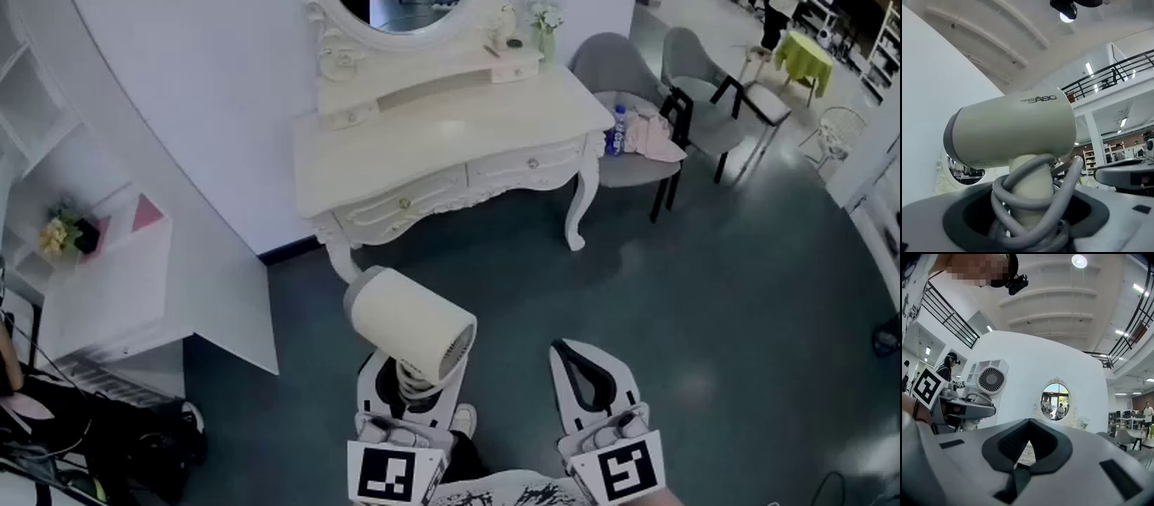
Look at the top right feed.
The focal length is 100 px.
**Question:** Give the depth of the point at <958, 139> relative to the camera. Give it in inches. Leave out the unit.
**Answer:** 3.5

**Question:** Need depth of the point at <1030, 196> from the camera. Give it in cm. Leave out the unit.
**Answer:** 6.6

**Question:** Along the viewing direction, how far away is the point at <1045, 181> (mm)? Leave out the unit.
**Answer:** 73

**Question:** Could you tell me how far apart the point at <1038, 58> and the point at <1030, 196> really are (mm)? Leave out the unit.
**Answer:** 5597

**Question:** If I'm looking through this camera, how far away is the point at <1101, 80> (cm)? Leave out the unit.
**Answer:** 277.9

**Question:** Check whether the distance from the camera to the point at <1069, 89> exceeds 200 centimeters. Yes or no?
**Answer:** yes

